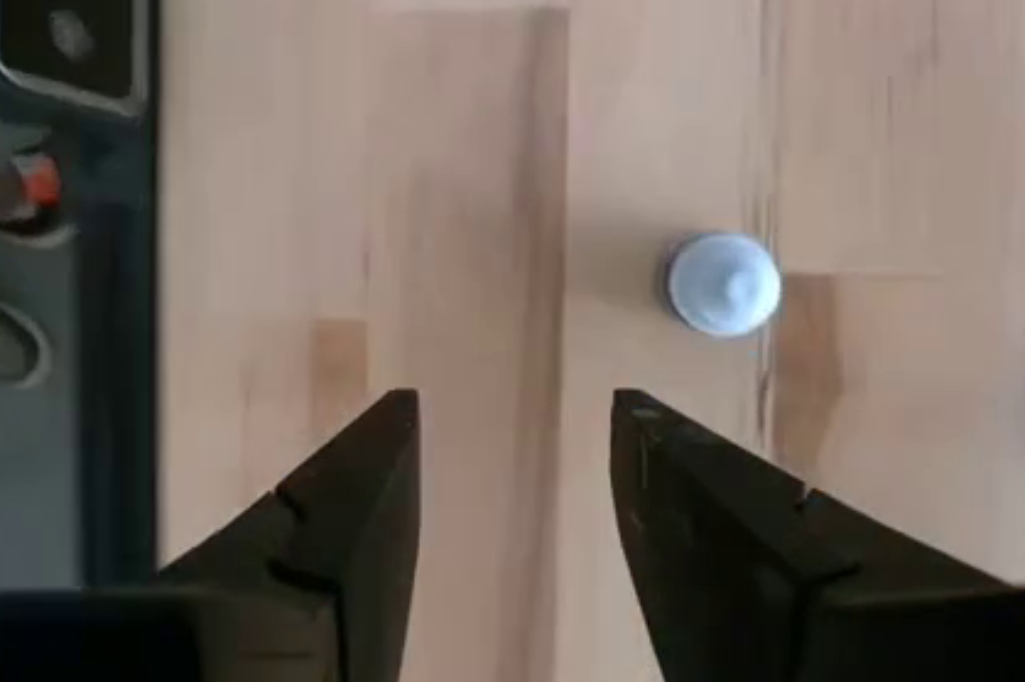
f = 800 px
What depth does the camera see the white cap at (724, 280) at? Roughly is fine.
14 centimeters from the camera.

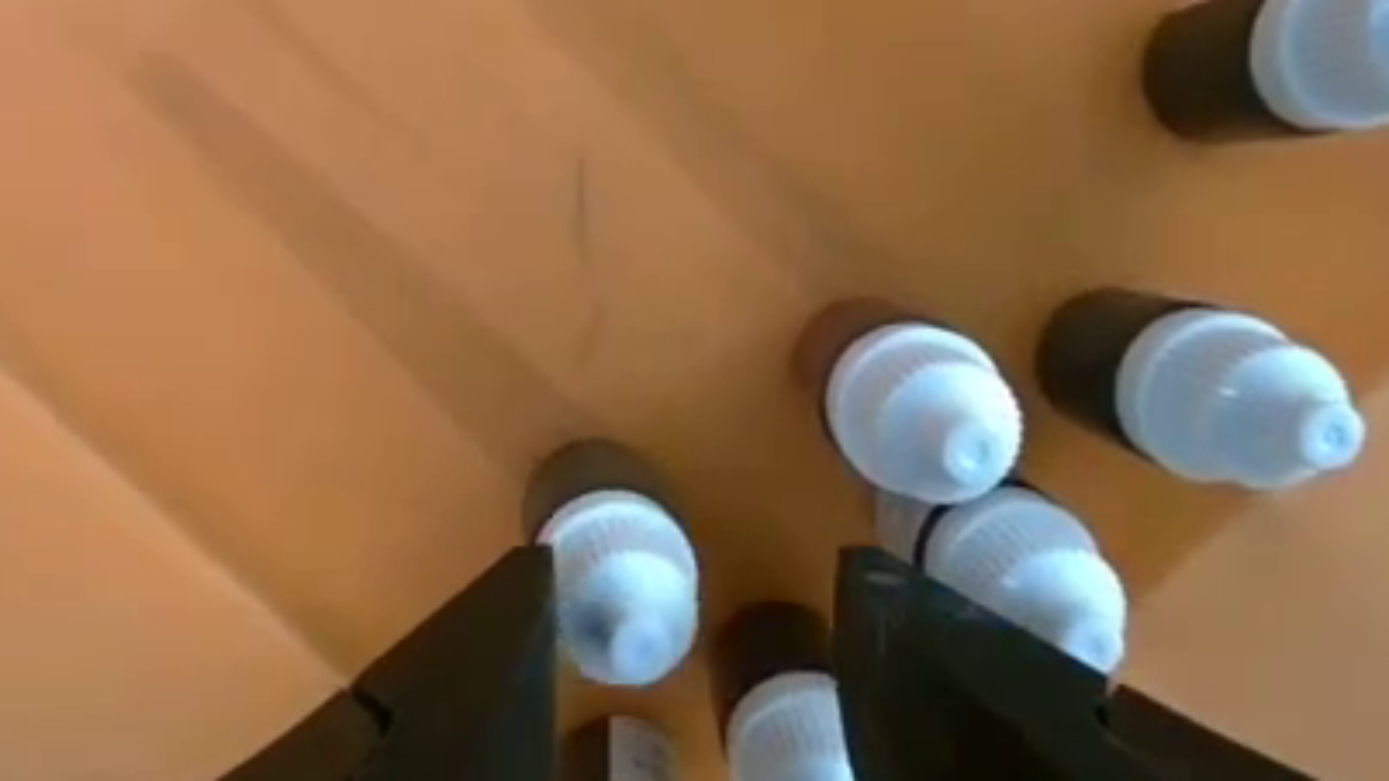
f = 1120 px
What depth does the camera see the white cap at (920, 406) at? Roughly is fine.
11 centimeters from the camera.

